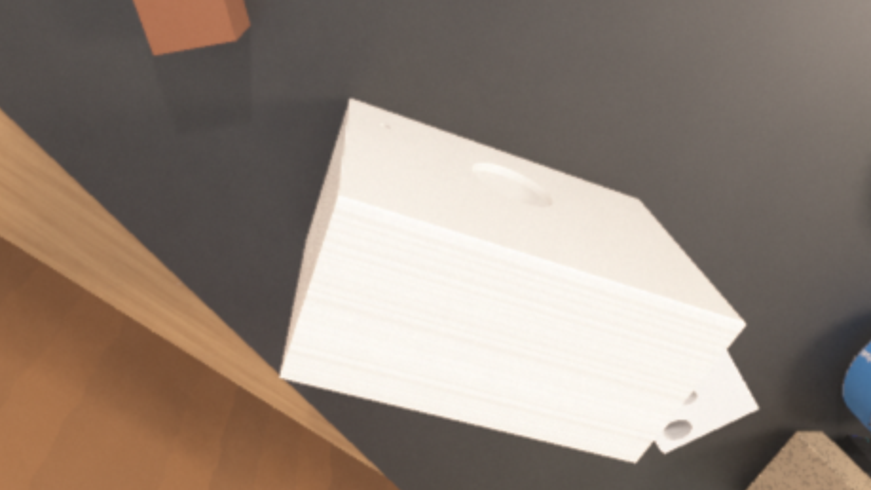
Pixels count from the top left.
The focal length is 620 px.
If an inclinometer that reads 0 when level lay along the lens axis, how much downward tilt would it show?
Approx. 61 degrees
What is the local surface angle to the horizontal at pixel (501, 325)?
Approx. 0 degrees
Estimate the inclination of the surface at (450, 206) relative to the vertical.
Approx. 0 degrees
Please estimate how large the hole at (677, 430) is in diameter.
Approx. 1.7 cm
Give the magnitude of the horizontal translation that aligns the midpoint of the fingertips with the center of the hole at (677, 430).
Approx. 24.1 cm
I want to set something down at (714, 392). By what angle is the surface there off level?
Approx. 0 degrees
